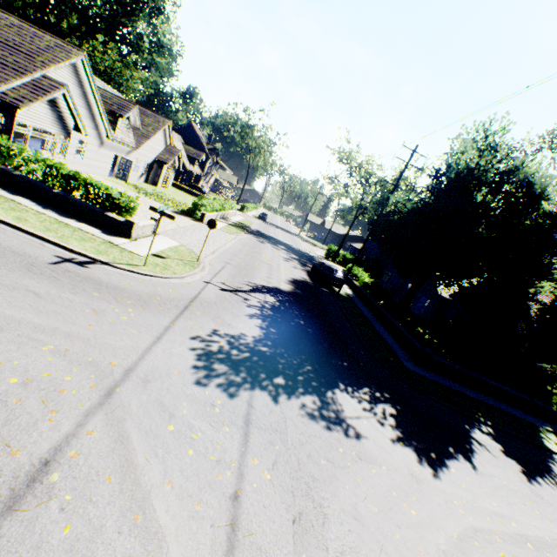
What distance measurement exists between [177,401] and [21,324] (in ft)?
11.7

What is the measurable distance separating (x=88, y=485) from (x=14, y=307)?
449cm

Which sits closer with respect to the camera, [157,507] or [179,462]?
[157,507]

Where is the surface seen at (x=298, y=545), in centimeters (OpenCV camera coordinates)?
(29, 398, 416)

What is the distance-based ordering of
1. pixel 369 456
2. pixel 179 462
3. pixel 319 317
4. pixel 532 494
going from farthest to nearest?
pixel 319 317 > pixel 532 494 > pixel 369 456 > pixel 179 462

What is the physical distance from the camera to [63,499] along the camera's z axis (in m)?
3.47

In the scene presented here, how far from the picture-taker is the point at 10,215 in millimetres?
9836

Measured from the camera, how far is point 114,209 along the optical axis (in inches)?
518

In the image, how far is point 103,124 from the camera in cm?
2286

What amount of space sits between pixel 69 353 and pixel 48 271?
3.69m

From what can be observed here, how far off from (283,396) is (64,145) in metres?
22.2

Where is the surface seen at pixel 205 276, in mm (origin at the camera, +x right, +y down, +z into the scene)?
(-3425, -103, 13125)

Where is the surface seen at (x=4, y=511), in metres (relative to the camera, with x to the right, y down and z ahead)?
(-3.09, 2.63, 3.15)

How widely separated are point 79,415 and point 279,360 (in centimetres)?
547

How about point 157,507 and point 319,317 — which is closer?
point 157,507

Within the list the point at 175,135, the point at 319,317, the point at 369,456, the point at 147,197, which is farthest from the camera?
the point at 175,135

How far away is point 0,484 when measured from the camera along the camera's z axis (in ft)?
11.0

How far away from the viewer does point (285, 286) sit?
17.7 metres

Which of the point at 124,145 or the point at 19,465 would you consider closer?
the point at 19,465

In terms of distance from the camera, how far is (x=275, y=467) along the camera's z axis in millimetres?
5215

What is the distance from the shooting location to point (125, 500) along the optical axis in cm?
373

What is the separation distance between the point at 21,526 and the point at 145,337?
4177mm

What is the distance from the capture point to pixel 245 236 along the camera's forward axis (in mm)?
30000
